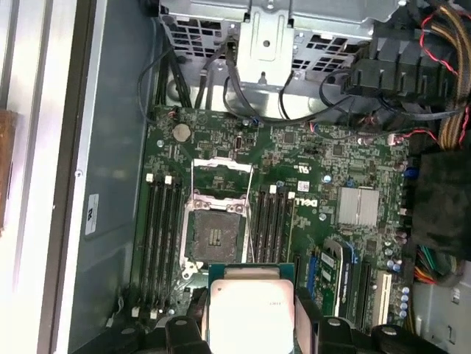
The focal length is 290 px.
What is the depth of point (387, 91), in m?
0.27
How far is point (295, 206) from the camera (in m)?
0.34
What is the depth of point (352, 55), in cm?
29.5
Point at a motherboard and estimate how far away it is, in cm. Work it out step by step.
Pixel: (236, 191)
Edges: (138, 211), (402, 234)
Span in the image = sqrt((402 - 138)^2 + (234 - 211)^2) = 265 px
Real span: about 30.4 cm
Depth = focal length * real span / span in the image = 290 * 30.4 / 265 = 33.3 cm
